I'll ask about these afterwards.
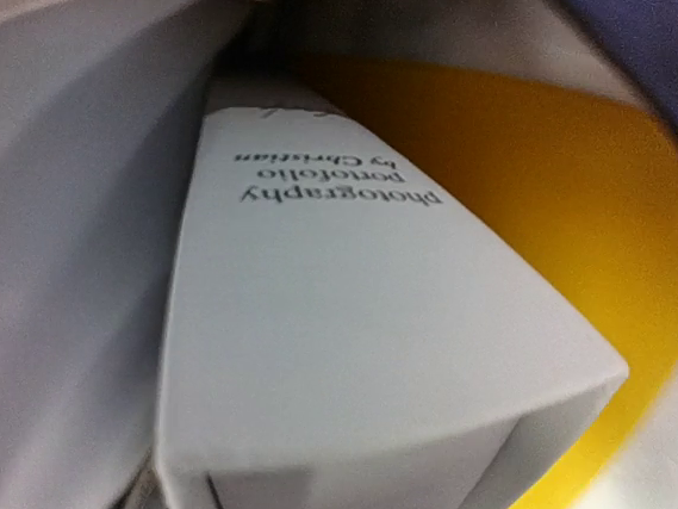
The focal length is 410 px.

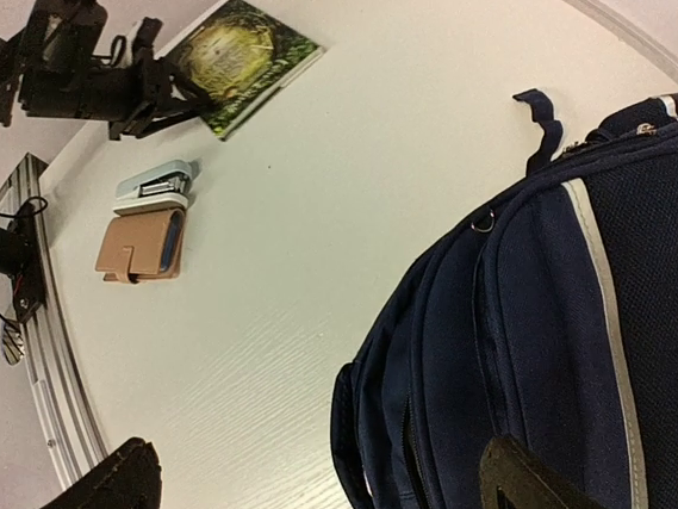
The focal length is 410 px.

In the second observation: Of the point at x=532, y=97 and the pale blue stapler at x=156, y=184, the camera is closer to the point at x=532, y=97.
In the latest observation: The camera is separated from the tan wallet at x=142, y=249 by 39.1 cm.
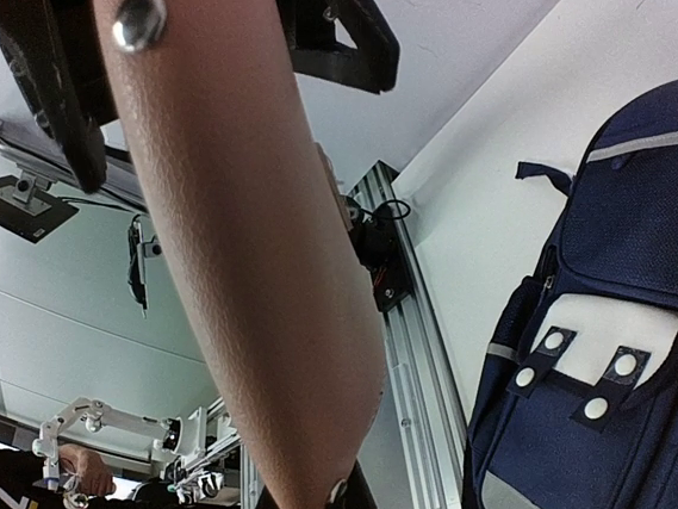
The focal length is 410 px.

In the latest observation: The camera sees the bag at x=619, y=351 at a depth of 20.9 cm.
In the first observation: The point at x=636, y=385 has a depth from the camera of 11.5 cm.
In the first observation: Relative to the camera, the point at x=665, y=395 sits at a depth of 10.6 cm.
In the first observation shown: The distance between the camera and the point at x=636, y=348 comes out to 11.5 cm.
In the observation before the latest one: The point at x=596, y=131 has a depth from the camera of 25.6 cm.
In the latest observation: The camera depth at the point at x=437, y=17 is 57.2 cm.
